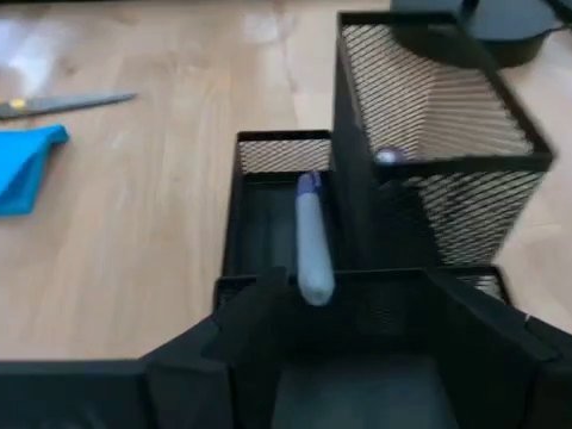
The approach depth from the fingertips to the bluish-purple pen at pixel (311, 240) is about 3 cm.
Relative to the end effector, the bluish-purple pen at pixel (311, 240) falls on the left.
